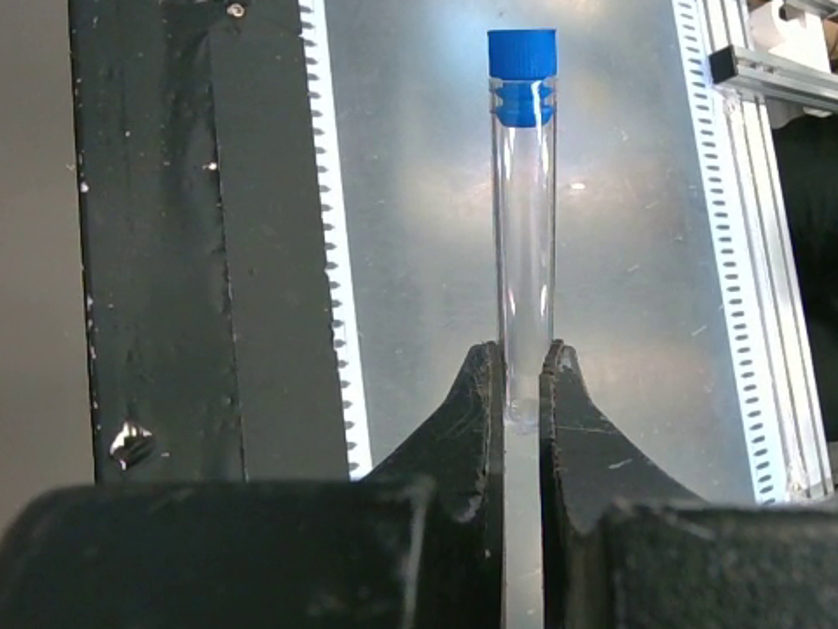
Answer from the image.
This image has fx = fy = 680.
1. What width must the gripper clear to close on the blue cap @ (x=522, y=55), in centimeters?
1.2 cm
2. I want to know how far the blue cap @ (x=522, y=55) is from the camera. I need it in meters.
0.120 m
